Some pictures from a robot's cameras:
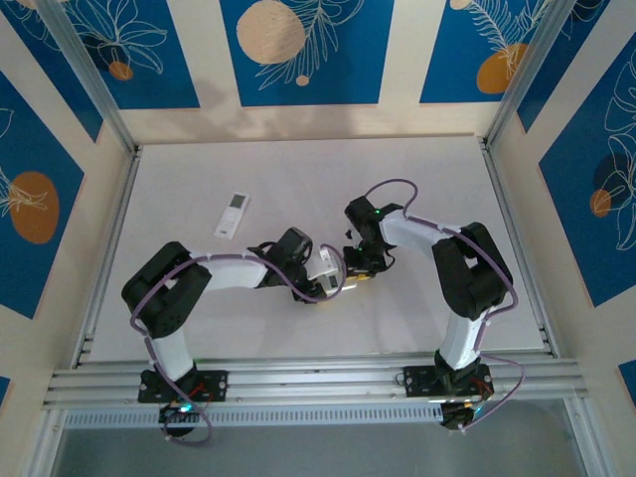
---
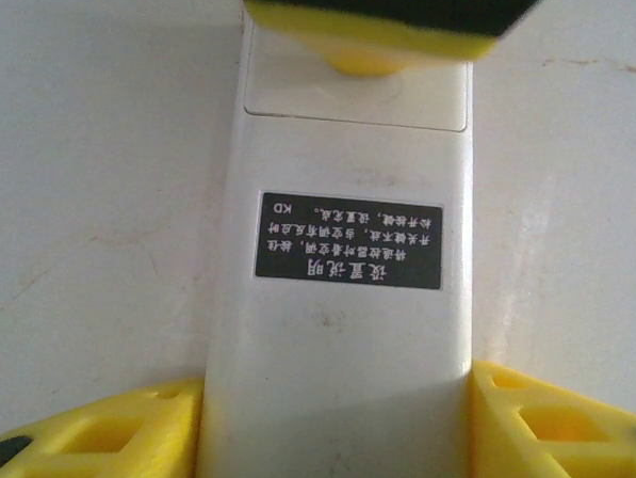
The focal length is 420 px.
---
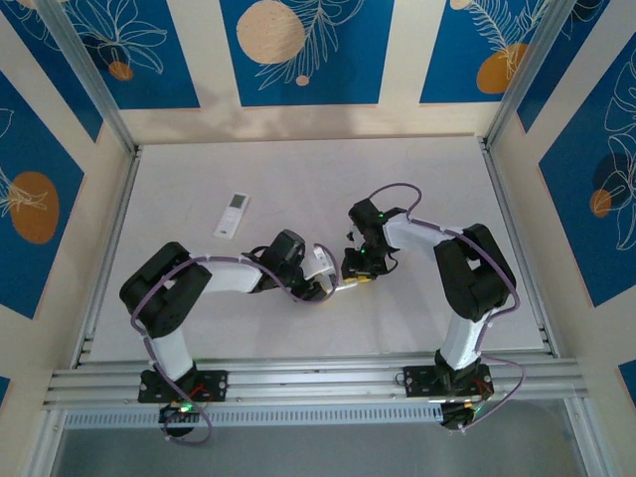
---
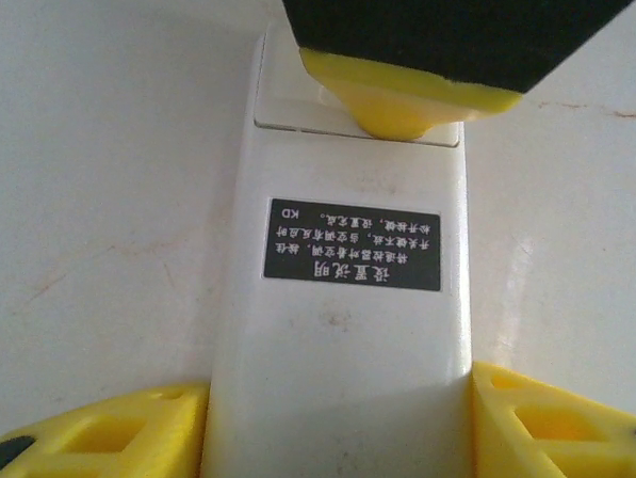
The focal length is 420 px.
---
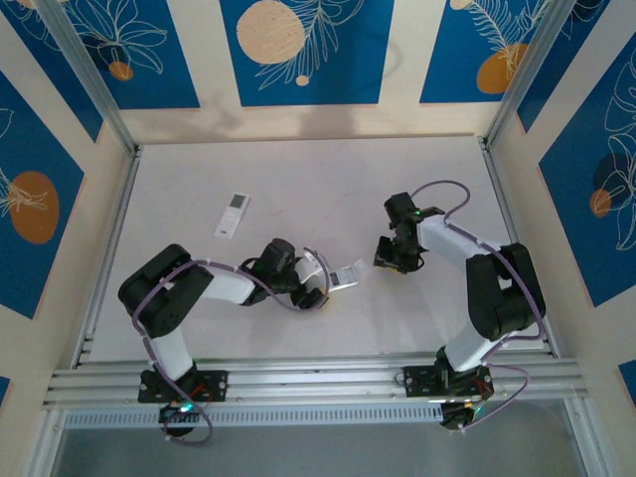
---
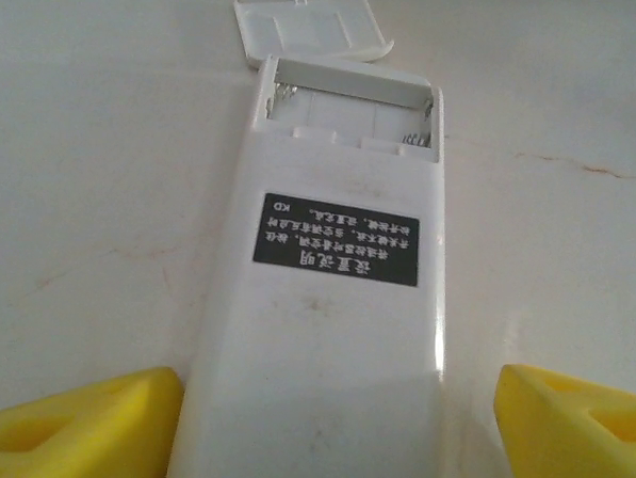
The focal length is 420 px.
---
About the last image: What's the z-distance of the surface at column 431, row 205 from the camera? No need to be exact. The camera is 101 millimeters from the surface at column 431, row 205.
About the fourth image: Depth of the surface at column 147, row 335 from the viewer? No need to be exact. It's about 92 millimeters away.
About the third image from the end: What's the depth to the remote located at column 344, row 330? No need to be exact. Approximately 79 millimeters.
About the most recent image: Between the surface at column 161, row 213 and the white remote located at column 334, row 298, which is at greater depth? The surface at column 161, row 213 sits farther back.
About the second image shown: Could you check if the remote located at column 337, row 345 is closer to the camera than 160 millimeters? yes
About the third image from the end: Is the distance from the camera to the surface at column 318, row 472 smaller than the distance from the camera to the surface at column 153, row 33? yes
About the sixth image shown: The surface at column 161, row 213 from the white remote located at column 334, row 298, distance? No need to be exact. That's roughly 54 millimeters.
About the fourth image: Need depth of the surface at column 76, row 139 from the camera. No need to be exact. Approximately 101 millimeters.
